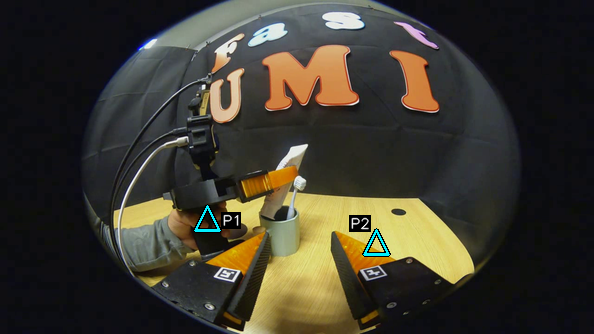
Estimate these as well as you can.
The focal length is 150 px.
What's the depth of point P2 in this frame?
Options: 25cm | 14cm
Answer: 25cm
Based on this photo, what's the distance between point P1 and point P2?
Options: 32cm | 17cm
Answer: 32cm
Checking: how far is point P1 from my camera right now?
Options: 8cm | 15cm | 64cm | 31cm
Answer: 15cm
